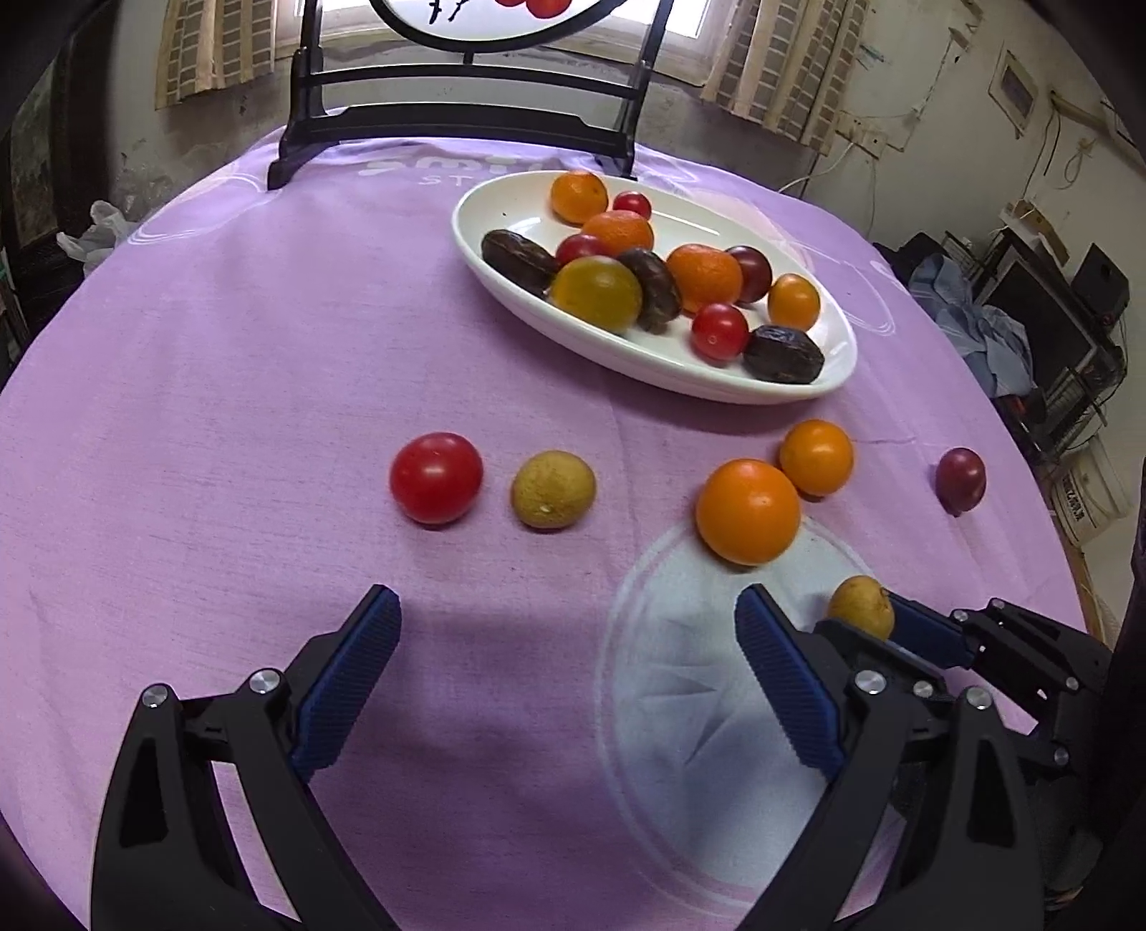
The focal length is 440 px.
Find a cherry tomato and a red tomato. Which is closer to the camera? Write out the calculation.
Cherry tomato: at (435, 473), depth ≈ 12.8 cm
Red tomato: at (634, 202), depth ≈ 28.3 cm
Depths: 12.8 < 28.3
Closer to the camera: cherry tomato
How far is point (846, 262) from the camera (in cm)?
39.5
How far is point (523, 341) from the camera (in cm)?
20.1
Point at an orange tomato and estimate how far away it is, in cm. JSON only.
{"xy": [745, 515], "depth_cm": 13.7}
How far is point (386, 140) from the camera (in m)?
0.352
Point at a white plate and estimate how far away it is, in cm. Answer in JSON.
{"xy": [511, 202], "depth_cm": 26.0}
